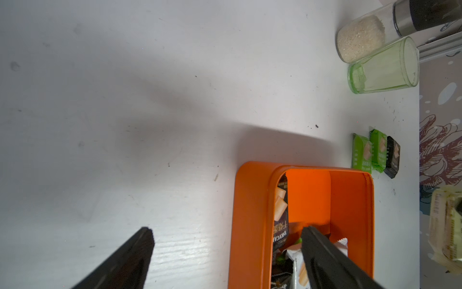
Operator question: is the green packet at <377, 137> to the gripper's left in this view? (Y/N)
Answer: N.
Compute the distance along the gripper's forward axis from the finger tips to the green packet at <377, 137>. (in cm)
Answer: 23.9 centimetres.
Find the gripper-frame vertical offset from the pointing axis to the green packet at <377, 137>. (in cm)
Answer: Down by 5.6 centimetres.
